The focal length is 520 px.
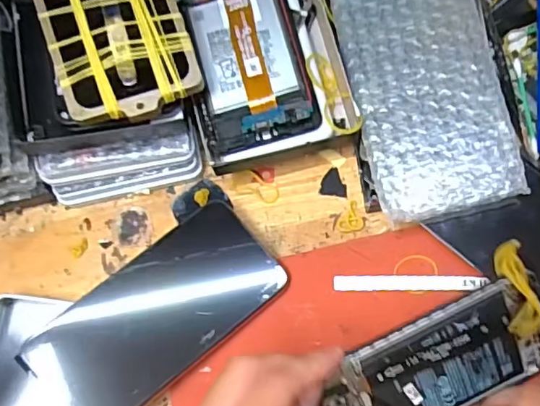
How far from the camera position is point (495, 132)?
12.59 inches

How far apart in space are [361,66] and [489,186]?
11.7 centimetres

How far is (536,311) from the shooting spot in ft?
0.868

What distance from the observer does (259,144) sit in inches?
13.81

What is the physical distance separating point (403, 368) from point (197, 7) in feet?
0.875

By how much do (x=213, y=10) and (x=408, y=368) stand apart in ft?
0.860

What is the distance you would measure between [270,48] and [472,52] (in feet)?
0.421

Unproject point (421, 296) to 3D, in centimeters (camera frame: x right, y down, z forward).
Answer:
(10.0, 6.1, 32.5)

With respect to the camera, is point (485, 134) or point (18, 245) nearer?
point (485, 134)

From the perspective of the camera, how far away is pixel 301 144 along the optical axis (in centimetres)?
35.1

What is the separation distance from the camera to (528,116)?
0.353 m

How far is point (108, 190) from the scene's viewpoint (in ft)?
1.223

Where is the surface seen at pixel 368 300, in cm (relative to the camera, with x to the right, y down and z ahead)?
(6.6, 6.5, 33.0)

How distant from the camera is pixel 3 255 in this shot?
0.381 meters

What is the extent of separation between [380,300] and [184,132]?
164mm

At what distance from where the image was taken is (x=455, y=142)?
0.326m

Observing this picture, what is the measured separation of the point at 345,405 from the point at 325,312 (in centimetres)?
6.9

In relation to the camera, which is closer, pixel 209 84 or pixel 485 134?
pixel 485 134

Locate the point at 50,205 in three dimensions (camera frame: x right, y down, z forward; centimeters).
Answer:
(-14.6, 0.7, 38.7)

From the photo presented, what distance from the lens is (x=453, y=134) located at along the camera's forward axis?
0.328 metres
